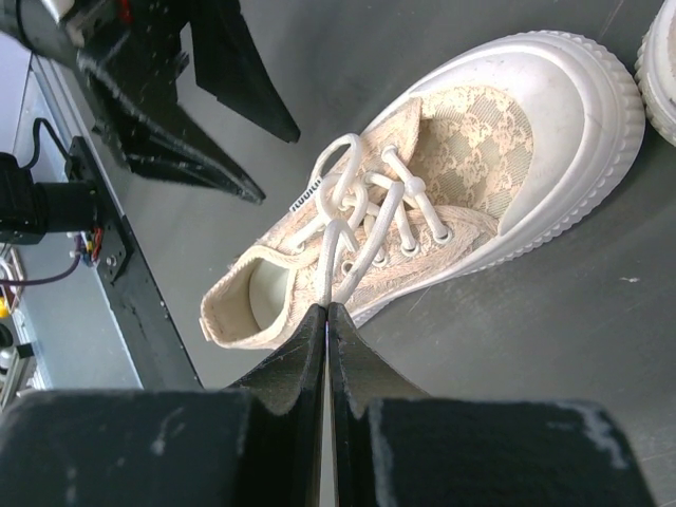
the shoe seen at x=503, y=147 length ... 9.4in
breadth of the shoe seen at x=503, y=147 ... 3.5in
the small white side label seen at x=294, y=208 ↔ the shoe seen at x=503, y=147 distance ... 4.3in
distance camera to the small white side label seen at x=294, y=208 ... 8.9in
